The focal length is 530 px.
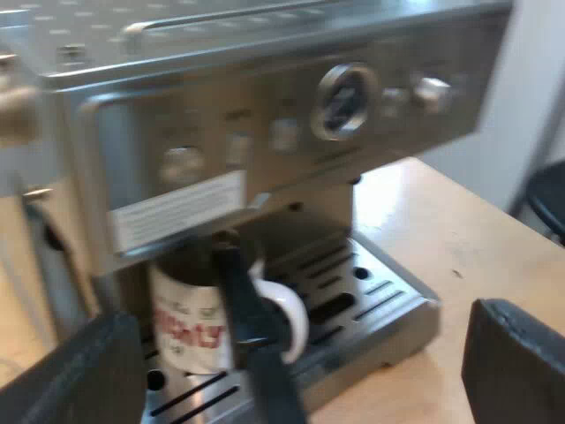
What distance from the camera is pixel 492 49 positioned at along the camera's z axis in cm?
36.5

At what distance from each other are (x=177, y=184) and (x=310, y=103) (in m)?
0.083

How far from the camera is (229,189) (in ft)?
0.900

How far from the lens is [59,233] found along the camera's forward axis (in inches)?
10.67

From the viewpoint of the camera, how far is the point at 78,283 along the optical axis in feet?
1.238

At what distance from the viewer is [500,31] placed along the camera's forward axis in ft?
1.177

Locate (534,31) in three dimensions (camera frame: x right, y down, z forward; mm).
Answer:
(538, -427, 1186)

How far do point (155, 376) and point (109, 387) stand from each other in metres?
0.328

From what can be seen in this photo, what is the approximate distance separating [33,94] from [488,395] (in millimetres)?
197

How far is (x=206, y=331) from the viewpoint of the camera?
0.380 metres

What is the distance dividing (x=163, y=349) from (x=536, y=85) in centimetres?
114.4

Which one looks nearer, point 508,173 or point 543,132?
point 543,132

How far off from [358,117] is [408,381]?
288 millimetres

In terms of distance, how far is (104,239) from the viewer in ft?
0.795

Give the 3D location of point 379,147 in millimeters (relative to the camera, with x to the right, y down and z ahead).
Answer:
(57, -49, 341)

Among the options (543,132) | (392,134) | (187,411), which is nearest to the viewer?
(392,134)

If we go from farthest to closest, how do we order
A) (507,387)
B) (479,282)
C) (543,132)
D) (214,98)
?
(543,132), (479,282), (214,98), (507,387)

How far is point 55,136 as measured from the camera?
212mm

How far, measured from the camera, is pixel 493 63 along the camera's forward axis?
37.5cm

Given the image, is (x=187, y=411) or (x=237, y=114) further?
(x=187, y=411)

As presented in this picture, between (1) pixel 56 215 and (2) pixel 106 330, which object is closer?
(2) pixel 106 330

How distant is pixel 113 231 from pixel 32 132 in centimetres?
5.7

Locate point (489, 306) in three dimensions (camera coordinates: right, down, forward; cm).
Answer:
(4.1, 1.7, 11.0)
